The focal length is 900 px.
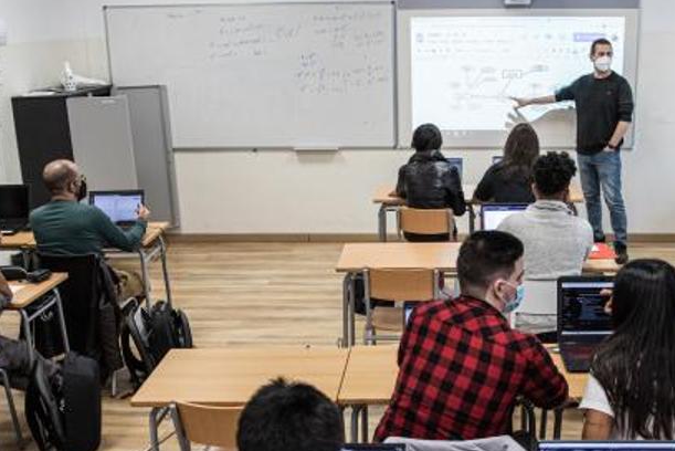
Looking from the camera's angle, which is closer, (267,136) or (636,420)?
(636,420)

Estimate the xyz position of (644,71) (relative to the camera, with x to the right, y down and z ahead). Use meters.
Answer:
(2.67, -1.34, 7.73)

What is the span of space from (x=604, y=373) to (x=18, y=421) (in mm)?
3493

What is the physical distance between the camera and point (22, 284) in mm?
4864

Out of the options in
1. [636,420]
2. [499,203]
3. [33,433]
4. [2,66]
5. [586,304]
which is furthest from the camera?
[2,66]

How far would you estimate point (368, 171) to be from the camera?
8356mm

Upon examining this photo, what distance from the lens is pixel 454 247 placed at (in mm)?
5268

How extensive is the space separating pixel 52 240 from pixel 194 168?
3552 mm

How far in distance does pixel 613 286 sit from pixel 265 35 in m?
6.09

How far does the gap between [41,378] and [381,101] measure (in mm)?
4528

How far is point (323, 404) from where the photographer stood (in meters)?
1.68

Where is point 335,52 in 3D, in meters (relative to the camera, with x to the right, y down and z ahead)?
(0.00, -1.52, 8.15)

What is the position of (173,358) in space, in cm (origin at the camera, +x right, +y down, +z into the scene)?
(-66, 54, 371)

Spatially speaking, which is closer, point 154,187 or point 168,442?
point 168,442

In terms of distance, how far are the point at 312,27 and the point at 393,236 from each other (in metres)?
1.96

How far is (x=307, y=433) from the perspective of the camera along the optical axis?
1.59 metres

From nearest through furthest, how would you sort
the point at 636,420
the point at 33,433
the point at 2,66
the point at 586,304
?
the point at 636,420 < the point at 586,304 < the point at 33,433 < the point at 2,66

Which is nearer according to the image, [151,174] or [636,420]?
[636,420]

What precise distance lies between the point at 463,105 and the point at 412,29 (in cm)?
79

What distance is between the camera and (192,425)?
120 inches

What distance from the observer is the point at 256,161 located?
850cm

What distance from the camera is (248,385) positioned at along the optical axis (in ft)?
11.2

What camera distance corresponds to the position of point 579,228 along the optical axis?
4.14 meters
